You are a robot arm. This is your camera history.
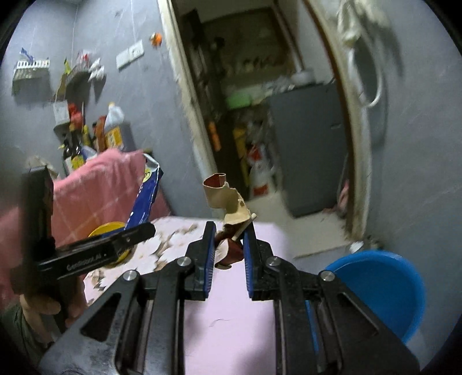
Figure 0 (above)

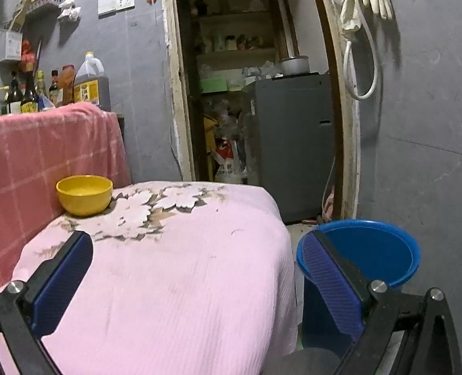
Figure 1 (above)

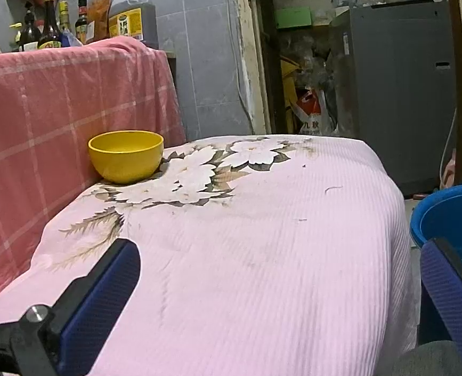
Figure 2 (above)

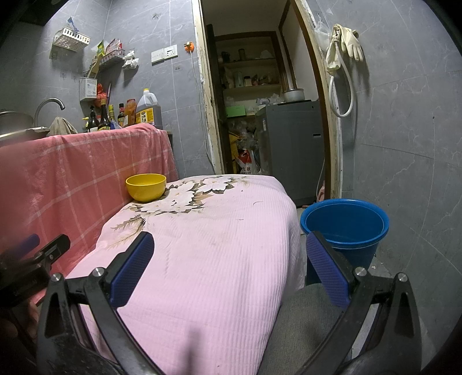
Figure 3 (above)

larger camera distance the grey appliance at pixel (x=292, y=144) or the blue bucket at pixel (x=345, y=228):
the grey appliance
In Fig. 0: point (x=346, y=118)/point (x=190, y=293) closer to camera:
point (x=190, y=293)
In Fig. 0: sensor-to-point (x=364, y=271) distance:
29 centimeters
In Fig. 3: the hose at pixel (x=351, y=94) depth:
69 centimeters
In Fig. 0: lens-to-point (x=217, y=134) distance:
151 centimeters
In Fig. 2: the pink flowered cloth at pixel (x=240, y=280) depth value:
27 centimeters
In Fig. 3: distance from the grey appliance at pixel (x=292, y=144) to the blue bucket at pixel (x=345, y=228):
89 centimeters
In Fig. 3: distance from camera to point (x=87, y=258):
25 centimeters
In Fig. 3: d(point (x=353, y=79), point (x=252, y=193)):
91 centimeters
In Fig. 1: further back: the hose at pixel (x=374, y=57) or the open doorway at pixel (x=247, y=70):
the open doorway
